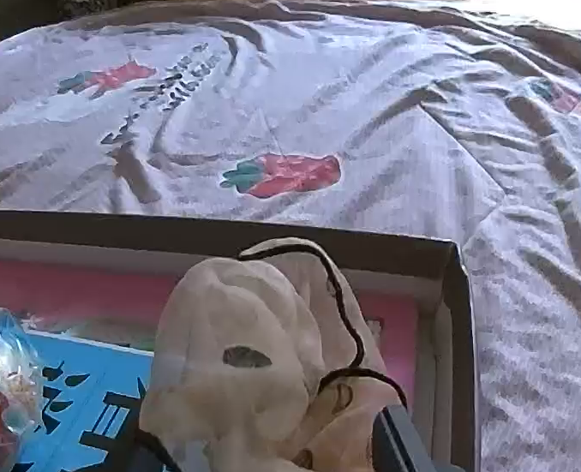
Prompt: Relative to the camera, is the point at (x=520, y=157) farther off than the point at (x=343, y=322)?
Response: Yes

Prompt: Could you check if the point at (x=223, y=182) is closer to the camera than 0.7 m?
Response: Yes

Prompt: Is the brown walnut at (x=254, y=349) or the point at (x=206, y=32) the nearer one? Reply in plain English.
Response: No brown walnut in view, so I can't say.

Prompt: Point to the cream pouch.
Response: (x=277, y=415)

